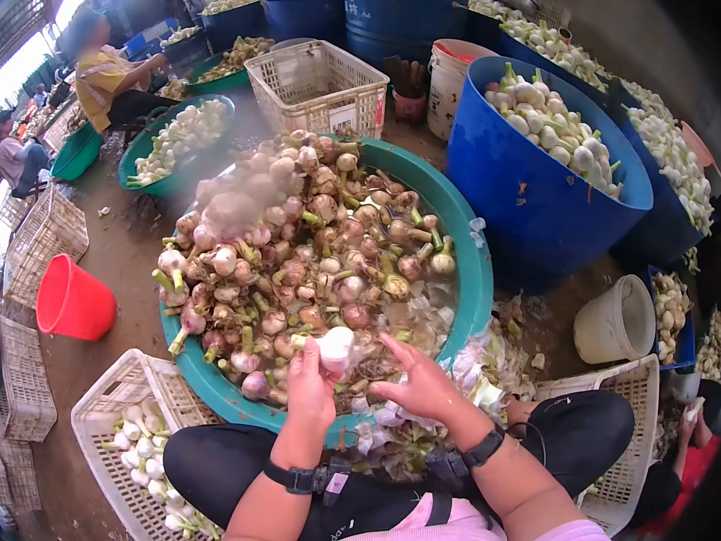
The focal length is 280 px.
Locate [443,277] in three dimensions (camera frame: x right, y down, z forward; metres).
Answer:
(0.196, 0.016, 0.632)

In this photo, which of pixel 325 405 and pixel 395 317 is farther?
pixel 395 317

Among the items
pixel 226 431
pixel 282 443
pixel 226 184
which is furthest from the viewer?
pixel 226 184

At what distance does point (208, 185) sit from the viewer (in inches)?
20.70

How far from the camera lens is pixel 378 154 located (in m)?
0.707

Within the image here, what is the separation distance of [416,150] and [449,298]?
652mm

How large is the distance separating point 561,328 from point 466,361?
537 mm

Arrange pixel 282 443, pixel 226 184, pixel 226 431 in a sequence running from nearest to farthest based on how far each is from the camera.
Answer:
1. pixel 282 443
2. pixel 226 431
3. pixel 226 184

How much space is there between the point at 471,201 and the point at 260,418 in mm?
711

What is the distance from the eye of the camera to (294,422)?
0.288 meters

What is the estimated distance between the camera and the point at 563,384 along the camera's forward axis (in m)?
0.535

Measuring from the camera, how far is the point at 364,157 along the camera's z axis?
731 millimetres

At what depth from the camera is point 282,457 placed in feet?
0.872

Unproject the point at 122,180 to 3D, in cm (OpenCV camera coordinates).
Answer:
(-92.3, -36.7, 74.2)

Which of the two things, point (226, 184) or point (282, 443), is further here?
point (226, 184)

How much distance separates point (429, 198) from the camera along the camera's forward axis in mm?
679

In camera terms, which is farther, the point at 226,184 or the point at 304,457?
the point at 226,184

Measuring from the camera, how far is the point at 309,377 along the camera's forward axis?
32.3cm

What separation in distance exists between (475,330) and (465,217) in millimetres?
257

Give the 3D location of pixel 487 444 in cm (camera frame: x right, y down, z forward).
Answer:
(16.1, 20.8, 26.3)

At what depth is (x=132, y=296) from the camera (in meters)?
0.720

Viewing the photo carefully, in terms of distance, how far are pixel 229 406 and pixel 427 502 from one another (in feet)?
1.249

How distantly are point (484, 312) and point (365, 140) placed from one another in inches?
21.05
